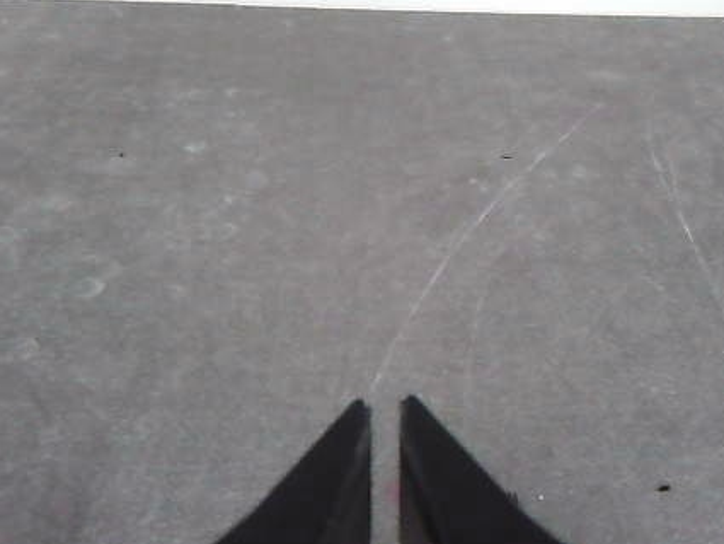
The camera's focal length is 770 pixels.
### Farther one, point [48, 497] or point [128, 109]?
point [128, 109]

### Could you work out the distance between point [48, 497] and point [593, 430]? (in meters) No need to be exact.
0.19 m

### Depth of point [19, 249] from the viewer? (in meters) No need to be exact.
0.36 m

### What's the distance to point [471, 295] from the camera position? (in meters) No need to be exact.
0.35 m

